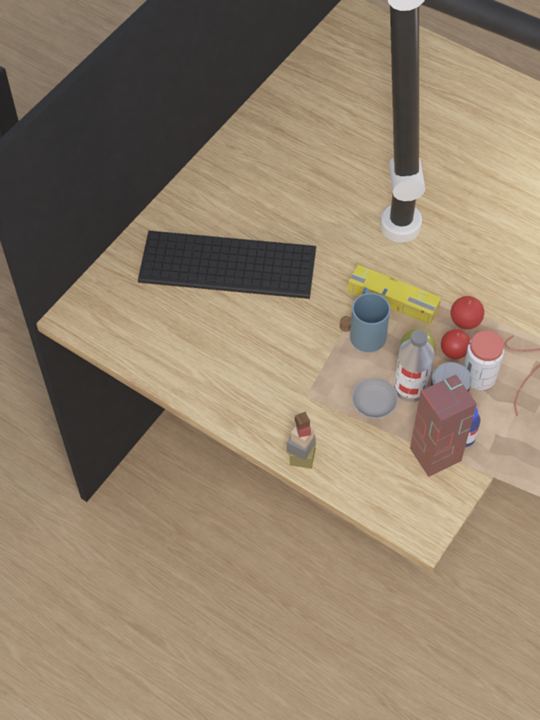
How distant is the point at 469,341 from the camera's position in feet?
8.071

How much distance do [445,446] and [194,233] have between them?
0.752 metres

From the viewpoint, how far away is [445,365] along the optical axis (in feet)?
7.725

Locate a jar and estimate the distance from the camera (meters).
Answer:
(484, 358), 2.356 meters

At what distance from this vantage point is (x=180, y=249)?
2621 millimetres

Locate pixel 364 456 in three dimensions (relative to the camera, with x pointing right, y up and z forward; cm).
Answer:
(18.0, -18.4, 237.9)

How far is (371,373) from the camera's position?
8.119 ft

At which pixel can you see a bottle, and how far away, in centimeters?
[413,366], 233.0 centimeters

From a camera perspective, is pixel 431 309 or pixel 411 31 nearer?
pixel 411 31

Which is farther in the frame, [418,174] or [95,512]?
[95,512]

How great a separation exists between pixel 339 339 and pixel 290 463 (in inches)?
11.86

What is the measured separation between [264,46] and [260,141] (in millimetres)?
216

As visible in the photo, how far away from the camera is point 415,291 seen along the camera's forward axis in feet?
8.295

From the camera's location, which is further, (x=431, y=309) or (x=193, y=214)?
(x=193, y=214)

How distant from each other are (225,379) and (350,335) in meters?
0.266

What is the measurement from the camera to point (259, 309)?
8.393 ft

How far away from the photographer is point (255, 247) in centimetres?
262.0

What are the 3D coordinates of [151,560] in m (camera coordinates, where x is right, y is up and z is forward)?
(-0.299, -0.505, 3.157)

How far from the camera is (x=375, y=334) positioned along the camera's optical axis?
244.7 centimetres
